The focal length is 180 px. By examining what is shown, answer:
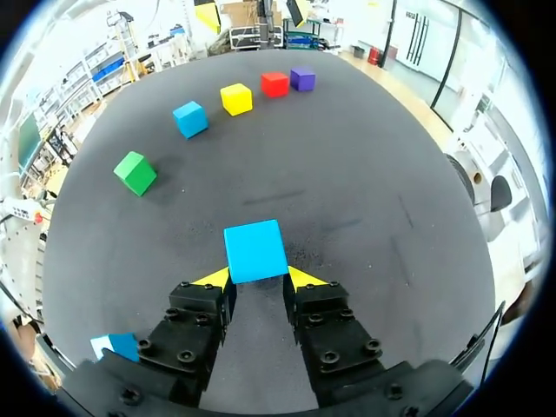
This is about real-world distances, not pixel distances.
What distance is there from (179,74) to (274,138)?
35.4 centimetres

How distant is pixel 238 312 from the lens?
0.108 meters

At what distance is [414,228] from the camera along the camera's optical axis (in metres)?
0.134

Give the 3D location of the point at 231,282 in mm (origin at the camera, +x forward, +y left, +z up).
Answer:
(95, 19, -46)

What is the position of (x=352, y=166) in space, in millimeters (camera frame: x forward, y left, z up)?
(170, -88, 36)

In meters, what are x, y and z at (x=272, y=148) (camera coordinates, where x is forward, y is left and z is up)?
(0.181, -0.007, 0.054)

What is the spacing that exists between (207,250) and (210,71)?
14.76 inches

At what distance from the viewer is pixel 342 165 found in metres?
0.170

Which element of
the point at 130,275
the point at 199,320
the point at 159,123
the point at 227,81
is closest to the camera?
the point at 199,320

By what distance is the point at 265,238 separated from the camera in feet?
0.345

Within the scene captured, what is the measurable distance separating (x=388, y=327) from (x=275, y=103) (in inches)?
11.09

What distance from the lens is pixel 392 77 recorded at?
2398 millimetres

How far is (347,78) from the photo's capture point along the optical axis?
0.963ft

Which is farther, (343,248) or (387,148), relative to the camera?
(387,148)

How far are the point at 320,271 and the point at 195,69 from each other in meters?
0.479

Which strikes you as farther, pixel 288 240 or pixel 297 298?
pixel 288 240

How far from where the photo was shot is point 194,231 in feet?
0.454

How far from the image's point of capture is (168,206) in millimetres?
150

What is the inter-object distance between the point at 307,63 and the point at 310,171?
33.9 cm

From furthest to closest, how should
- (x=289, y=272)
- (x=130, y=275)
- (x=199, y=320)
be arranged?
(x=130, y=275), (x=289, y=272), (x=199, y=320)

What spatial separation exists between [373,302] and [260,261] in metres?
0.096

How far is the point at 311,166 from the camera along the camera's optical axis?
17.0 centimetres

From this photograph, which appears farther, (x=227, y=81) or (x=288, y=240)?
(x=227, y=81)
